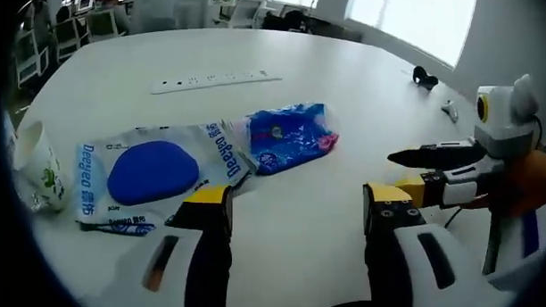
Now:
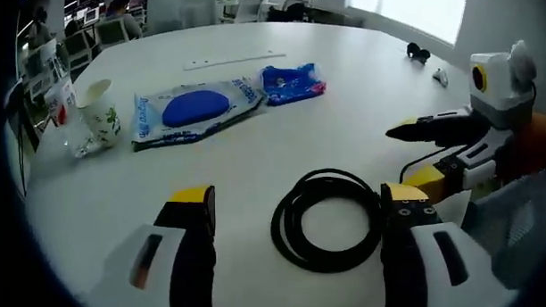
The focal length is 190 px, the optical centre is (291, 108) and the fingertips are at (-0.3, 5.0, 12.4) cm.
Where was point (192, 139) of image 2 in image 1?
[147, 232]
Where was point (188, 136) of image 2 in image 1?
[142, 226]
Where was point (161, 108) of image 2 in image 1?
[109, 167]
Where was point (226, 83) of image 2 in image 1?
[197, 130]
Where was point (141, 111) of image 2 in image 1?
[83, 169]
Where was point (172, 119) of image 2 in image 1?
[120, 192]
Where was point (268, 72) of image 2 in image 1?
[258, 121]
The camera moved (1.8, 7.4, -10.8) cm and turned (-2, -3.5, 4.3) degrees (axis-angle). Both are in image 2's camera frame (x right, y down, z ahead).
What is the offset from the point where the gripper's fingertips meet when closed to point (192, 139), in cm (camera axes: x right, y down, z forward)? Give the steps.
Match in image 1: (147, 232)
Lens distortion: too large to triangulate
Depth ~ 22.5 cm
Right of the camera ~ -13.2 cm
Down from the camera ~ 4.2 cm
From the fingertips = (right, down, depth) - fingertips = (-13.2, 4.2, 22.5) - (-0.3, 5.0, 12.4) = (-12.9, -0.8, 10.1) cm
If I closed now, would that point be between the fingertips? no
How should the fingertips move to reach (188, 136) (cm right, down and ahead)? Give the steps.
Match in image 1: (142, 226)
Lens distortion: too large to triangulate
Depth ~ 22.4 cm
Right of the camera ~ -13.7 cm
Down from the camera ~ 3.7 cm
From the fingertips = (right, down, depth) - fingertips = (-13.7, 3.7, 22.4) - (-0.3, 5.0, 12.4) = (-13.4, -1.3, 10.0) cm
If I closed now, would that point be between the fingertips? no
